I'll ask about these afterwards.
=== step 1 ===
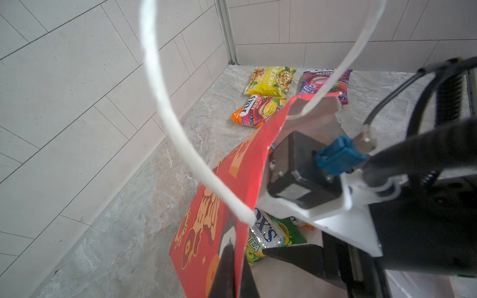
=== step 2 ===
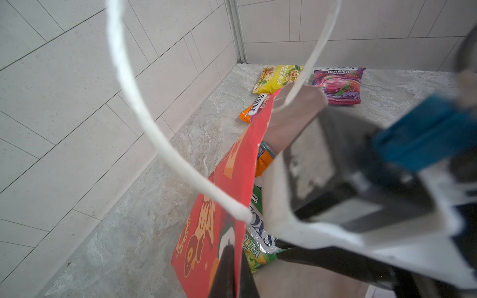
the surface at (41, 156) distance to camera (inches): 14.6
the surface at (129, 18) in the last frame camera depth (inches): 16.4
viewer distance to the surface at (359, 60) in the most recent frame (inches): 22.9
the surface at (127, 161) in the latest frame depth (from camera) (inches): 20.6
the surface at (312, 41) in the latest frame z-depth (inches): 24.5
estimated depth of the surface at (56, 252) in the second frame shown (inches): 17.4
